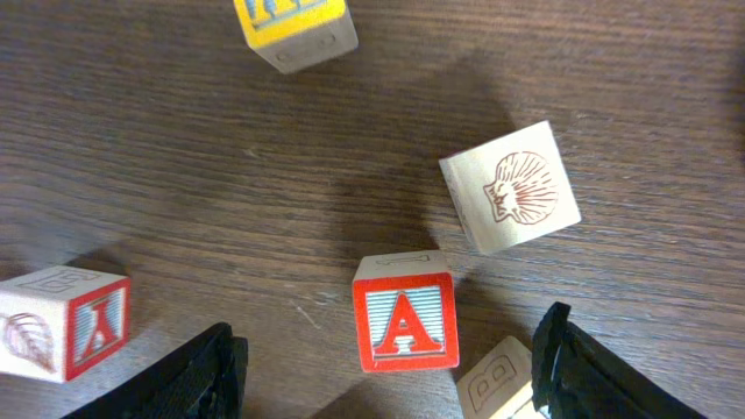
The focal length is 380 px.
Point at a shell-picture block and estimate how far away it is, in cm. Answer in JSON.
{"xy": [505, 176], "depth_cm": 10.8}
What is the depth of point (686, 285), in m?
0.137
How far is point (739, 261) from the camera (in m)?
0.135
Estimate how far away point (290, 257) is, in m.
0.149
